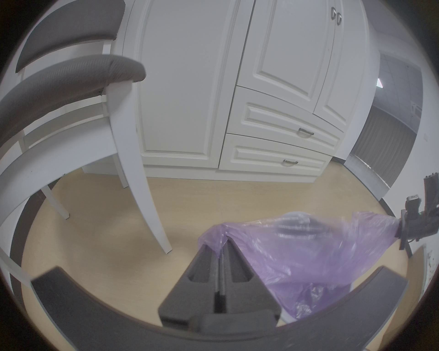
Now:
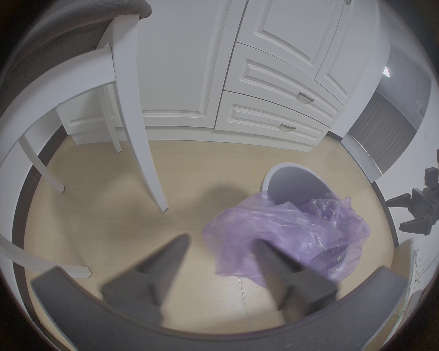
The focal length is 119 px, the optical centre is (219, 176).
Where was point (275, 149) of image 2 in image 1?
[278, 184]
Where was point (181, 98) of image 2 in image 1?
[186, 140]
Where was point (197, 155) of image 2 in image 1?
[201, 194]
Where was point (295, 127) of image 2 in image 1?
[297, 162]
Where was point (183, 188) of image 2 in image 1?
[187, 230]
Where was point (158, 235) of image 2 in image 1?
[161, 276]
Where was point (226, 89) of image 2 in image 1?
[228, 132]
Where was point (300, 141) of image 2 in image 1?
[303, 173]
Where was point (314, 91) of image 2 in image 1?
[313, 124]
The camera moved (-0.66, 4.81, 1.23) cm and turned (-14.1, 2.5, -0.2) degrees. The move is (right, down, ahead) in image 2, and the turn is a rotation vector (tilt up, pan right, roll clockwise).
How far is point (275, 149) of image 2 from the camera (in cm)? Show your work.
Match in image 1: (278, 184)
Lens distortion: too large to triangulate
Estimated depth ~ 69.8 cm
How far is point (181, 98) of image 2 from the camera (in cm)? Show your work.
Match in image 1: (186, 140)
Lens distortion: too large to triangulate
Estimated depth ~ 39.2 cm
